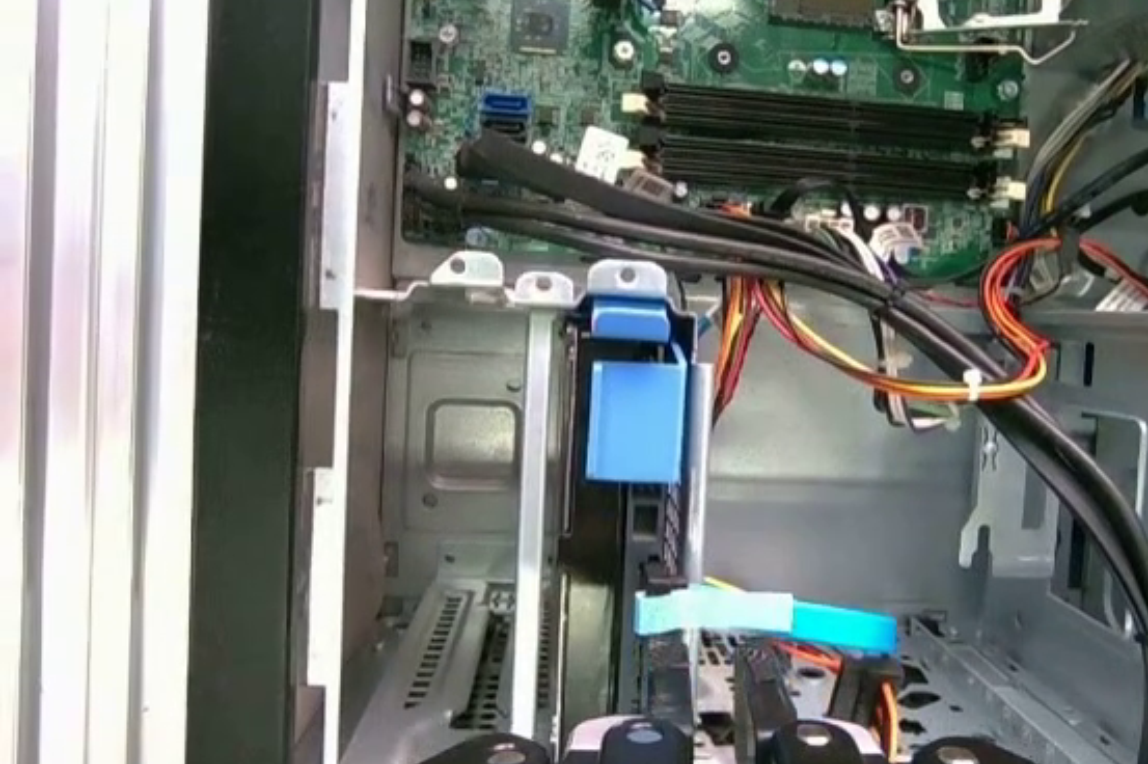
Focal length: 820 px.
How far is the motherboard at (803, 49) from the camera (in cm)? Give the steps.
Actual span ≈ 24.3 cm
Edges: (406, 25), (1020, 63)
Span in the image = √((1020 - 406)² + (63 - 25)²) = 615 px
Depth = focal length × actual span / span in the image = 820 × 24.3 / 615 = 32.4 cm
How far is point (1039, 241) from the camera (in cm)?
30.2
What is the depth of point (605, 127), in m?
0.314
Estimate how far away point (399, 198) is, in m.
0.305
